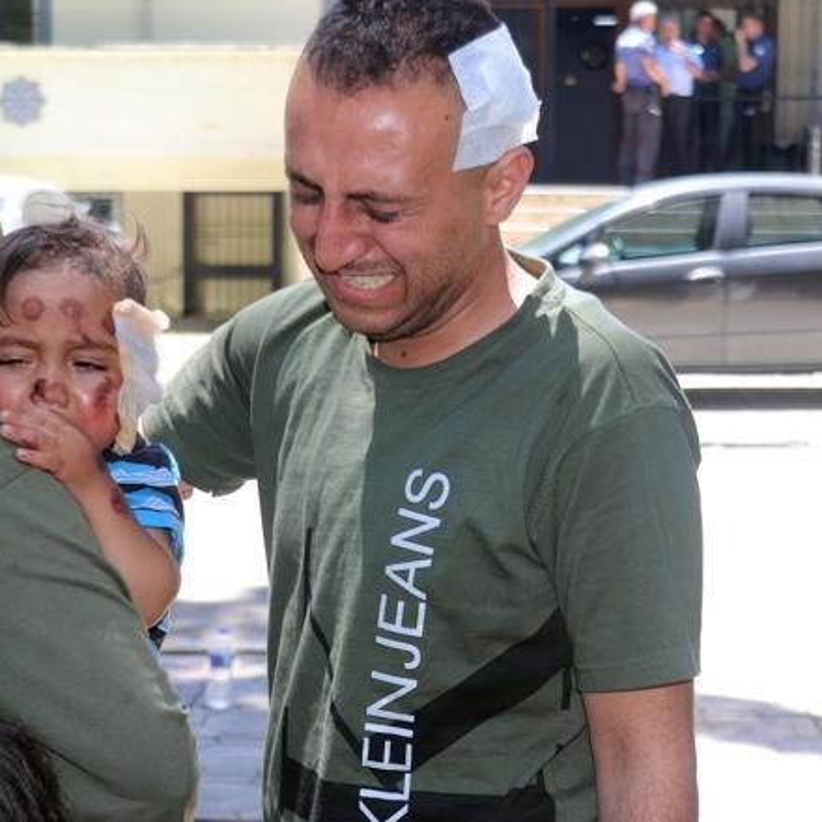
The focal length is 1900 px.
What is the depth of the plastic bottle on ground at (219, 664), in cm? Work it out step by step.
Edge pixels: (222, 627), (218, 710)
Real span ≈ 27.2 cm
Apparent span = sqrt((222 - 218)^2 + (710 - 627)^2) = 83 px
Depth = focal length * real span / apparent span = 1900 * 27.2 / 83 = 622.7 cm
